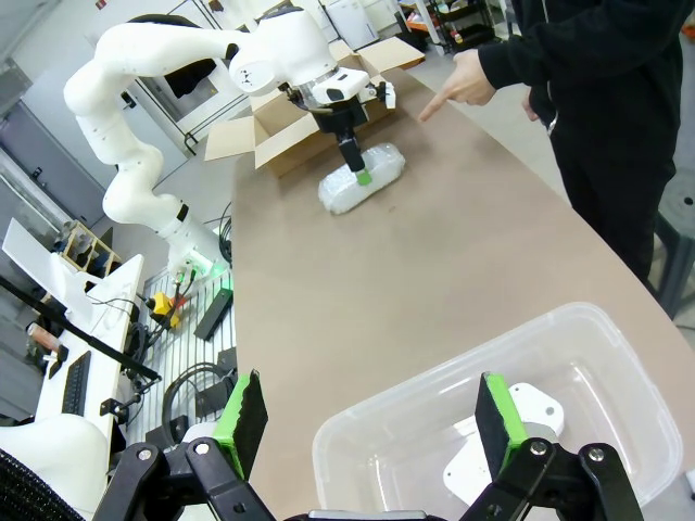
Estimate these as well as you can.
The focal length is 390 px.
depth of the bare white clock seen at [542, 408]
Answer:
Looks like 34 centimetres.
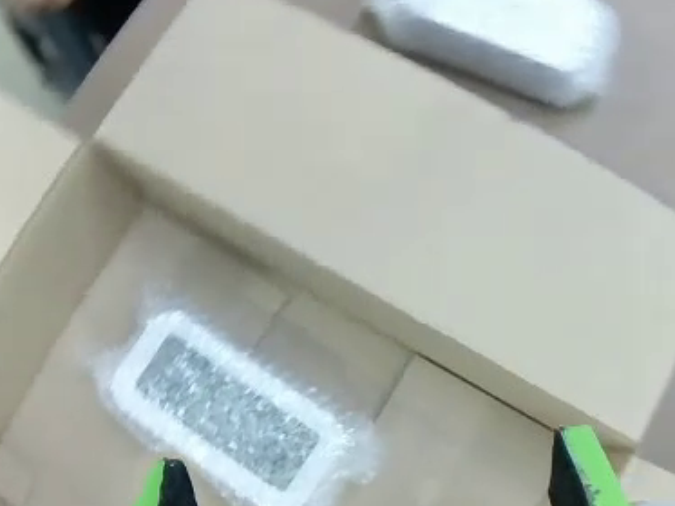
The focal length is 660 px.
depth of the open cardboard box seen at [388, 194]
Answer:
Looks like 33 centimetres.
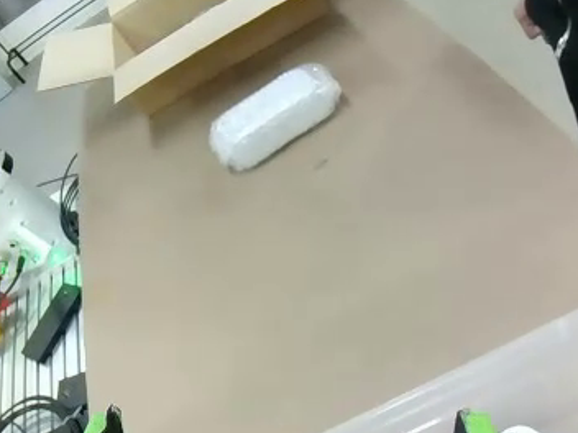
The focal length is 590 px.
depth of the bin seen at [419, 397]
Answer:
Looks like 36 centimetres.
